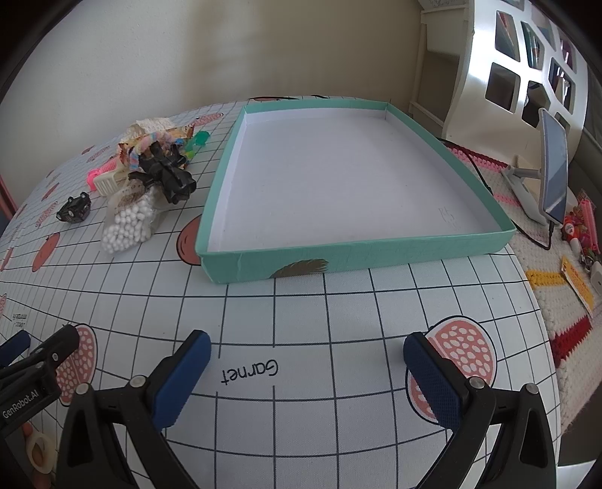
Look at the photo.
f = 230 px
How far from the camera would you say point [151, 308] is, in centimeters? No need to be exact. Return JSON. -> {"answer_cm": 12}
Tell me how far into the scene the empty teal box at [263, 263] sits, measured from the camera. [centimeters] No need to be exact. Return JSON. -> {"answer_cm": 12}
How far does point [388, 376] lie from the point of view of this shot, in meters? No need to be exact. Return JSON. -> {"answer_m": 0.10}
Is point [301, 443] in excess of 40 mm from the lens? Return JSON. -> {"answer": true}
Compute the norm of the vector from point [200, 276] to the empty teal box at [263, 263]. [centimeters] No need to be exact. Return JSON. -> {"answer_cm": 5}
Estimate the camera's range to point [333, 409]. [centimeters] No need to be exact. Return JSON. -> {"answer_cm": 9}
